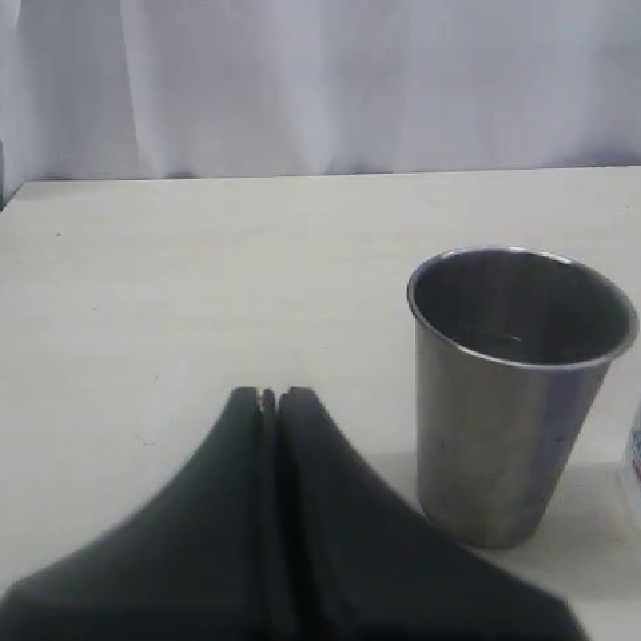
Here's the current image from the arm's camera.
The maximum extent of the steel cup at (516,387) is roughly 134 millimetres.
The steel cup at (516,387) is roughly 73 millimetres across.
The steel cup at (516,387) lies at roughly 244 millimetres from the camera.
